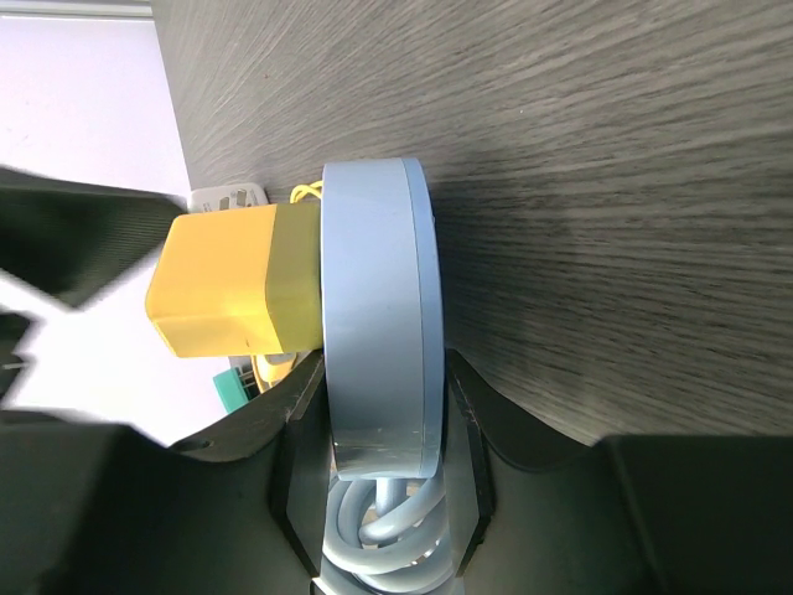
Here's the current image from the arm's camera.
Input: fingers to the yellow plug block how far
Use inches.
Output: The yellow plug block is located 2.0 inches from the end effector's fingertips.
